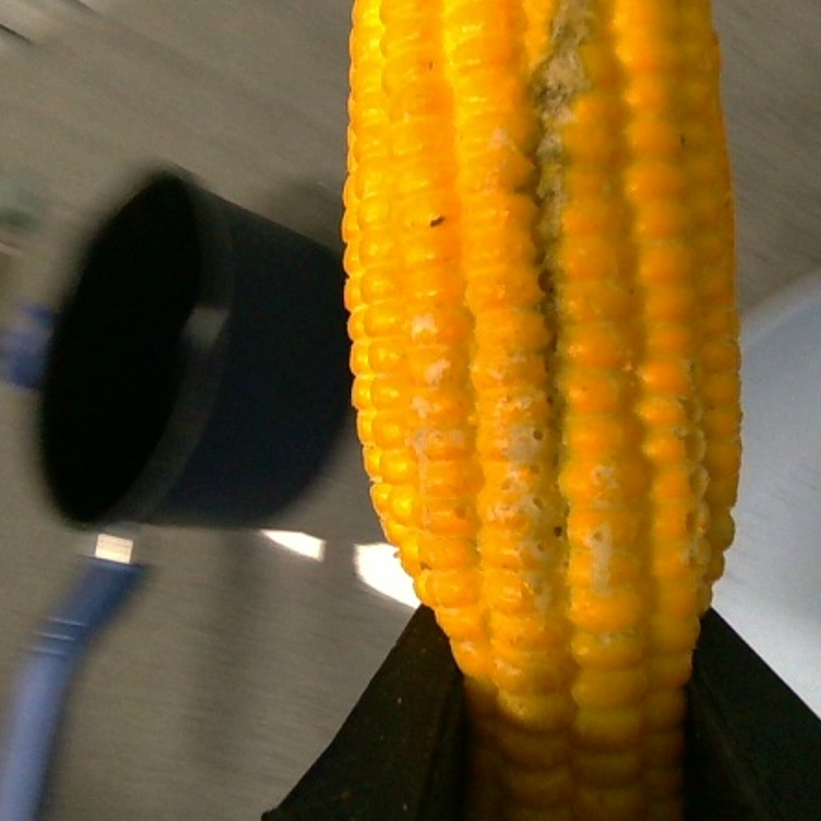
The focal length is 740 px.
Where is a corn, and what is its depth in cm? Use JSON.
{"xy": [539, 222], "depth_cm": 7.2}
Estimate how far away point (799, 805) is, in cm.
6.0
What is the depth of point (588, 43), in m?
0.071
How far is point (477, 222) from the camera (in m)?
0.072
